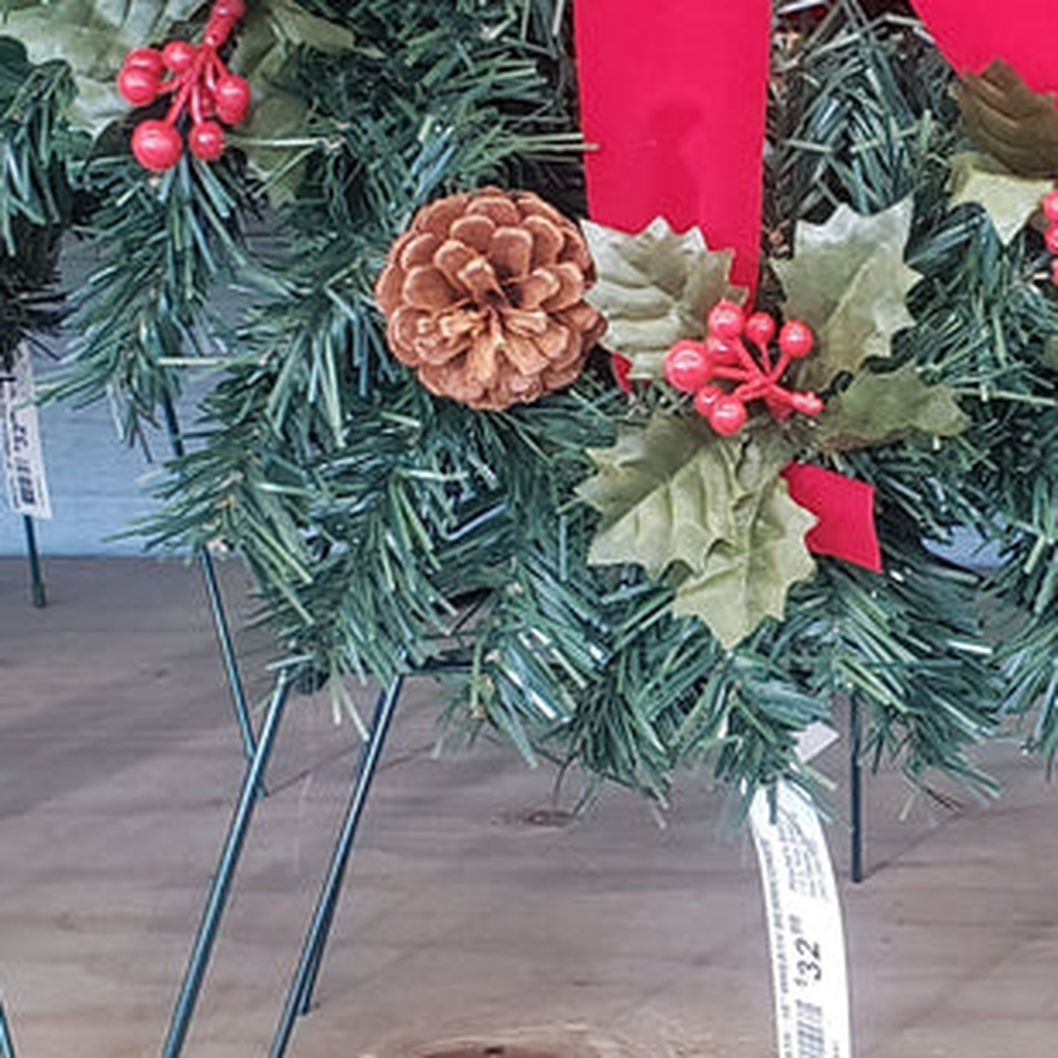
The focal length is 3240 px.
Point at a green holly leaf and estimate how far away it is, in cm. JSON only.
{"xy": [702, 520], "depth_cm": 94.0}
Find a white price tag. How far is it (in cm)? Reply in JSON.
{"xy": [805, 953], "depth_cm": 107.4}
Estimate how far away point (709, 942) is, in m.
1.46
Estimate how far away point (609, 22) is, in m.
0.98
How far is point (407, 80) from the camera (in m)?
0.99
